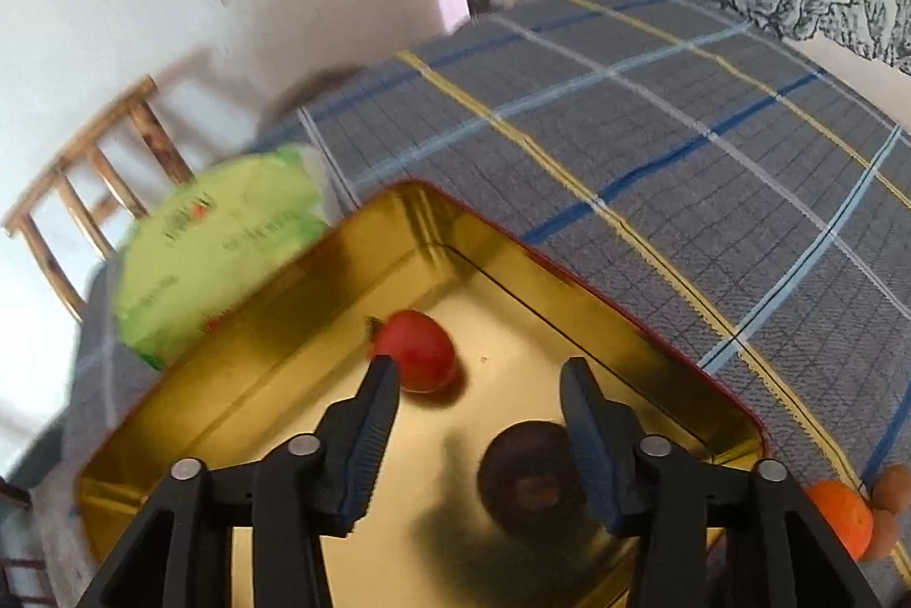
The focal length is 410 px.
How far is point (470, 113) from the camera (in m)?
0.28
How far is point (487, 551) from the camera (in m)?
0.13
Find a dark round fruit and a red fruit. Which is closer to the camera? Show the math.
Dark round fruit: pixel (529, 486), depth ≈ 11.3 cm
Red fruit: pixel (417, 343), depth ≈ 15.2 cm
Compare the depths: 11.3 < 15.2
Answer: dark round fruit
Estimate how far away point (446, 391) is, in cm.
16.8
